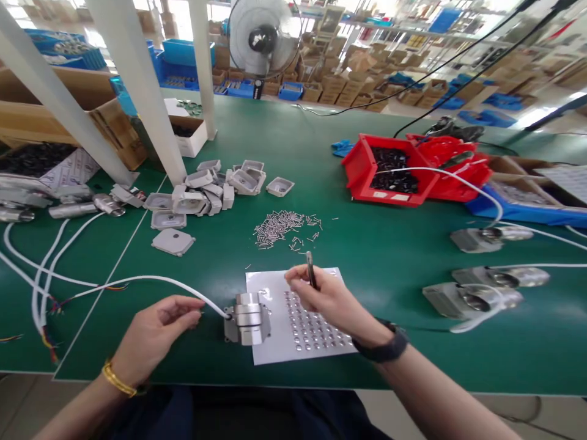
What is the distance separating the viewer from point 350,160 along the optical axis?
62.4 centimetres

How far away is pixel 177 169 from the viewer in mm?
340

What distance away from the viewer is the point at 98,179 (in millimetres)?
373

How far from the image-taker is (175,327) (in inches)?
8.62

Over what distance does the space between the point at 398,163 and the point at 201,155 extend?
0.570 metres

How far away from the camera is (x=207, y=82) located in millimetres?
427

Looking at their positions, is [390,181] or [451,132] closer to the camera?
[390,181]

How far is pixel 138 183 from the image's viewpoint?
0.433 meters

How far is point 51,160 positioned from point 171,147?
0.941ft

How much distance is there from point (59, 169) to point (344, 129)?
3.684ft

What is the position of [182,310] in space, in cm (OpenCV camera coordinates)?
(-16.0, 17.6, 25.6)

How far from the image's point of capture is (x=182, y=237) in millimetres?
334

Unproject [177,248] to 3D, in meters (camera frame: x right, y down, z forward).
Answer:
(-0.214, 0.072, 0.317)

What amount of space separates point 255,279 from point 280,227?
0.154m

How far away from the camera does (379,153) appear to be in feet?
1.955

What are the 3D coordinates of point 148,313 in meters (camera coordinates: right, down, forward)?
(-0.178, 0.156, 0.208)

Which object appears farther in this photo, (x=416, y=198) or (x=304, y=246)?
(x=416, y=198)

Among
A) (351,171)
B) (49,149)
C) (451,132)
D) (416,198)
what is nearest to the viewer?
(49,149)

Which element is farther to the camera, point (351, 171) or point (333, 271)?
point (351, 171)

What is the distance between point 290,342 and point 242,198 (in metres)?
0.383

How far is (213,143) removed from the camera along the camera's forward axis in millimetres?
580

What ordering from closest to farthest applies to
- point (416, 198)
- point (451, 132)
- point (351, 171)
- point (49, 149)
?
1. point (49, 149)
2. point (416, 198)
3. point (351, 171)
4. point (451, 132)

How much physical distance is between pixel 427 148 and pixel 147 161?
29.90 inches
